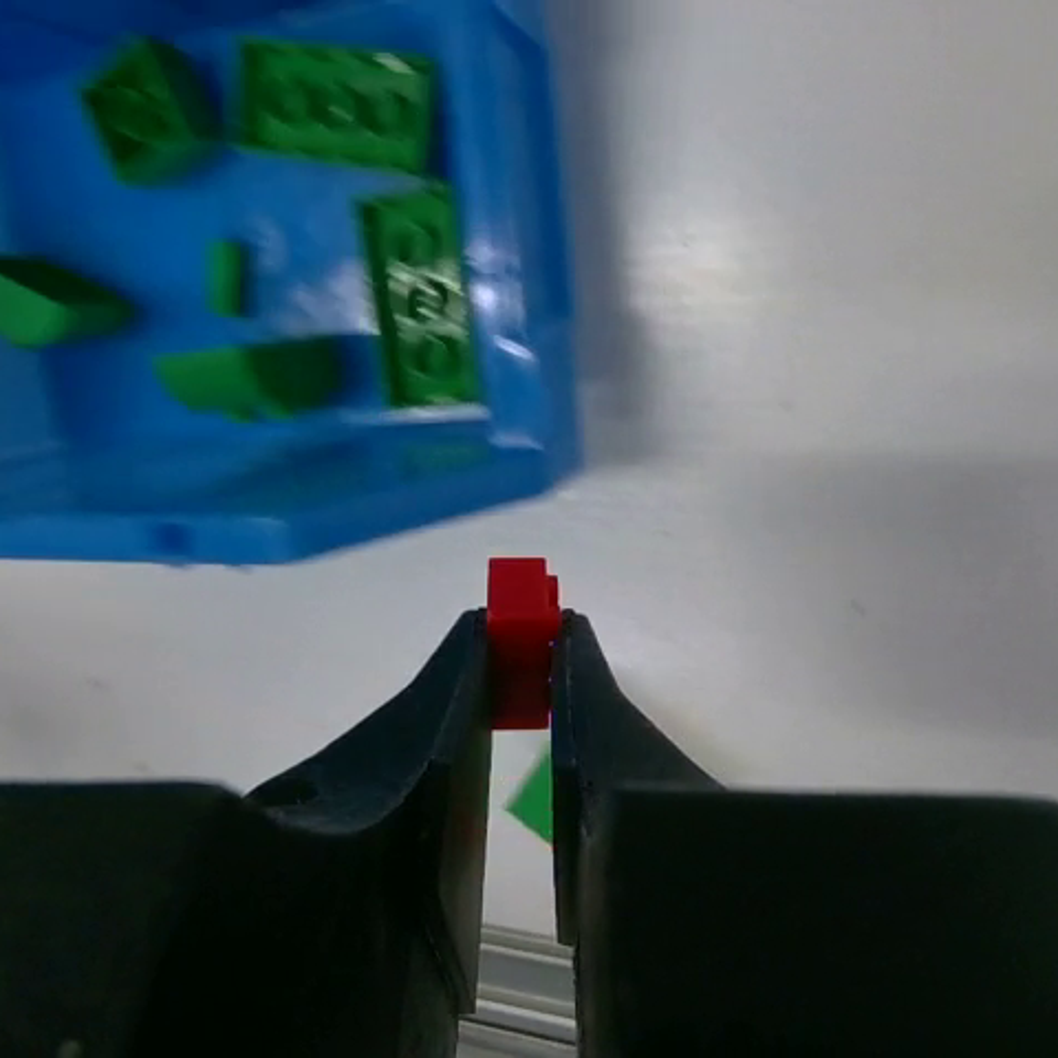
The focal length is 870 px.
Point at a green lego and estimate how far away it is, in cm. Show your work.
Location: (150, 111)
Edges: (100, 138), (201, 83)
Apparent size = sqrt((201 - 100)^2 + (138 - 83)^2) = 115 px
Physical size ≈ 3.6 cm
Depth = focal length * physical size / apparent size = 870 * 3.6 / 115 = 27.2 cm
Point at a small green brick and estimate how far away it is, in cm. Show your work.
Location: (327, 104)
Edges: (329, 158), (341, 49)
Apparent size = sqrt((341 - 329)^2 + (158 - 49)^2) = 110 px
Physical size ≈ 3.0 cm
Depth = focal length * physical size / apparent size = 870 * 3.0 / 110 = 23.7 cm
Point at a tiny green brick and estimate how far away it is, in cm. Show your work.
Location: (272, 380)
Edges: (168, 391), (341, 372)
Apparent size = sqrt((341 - 168)^2 + (391 - 372)^2) = 174 px
Physical size ≈ 5.3 cm
Depth = focal length * physical size / apparent size = 870 * 5.3 / 174 = 26.5 cm
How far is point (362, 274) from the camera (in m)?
0.271
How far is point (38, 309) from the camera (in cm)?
27.9
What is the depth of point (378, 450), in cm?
24.4
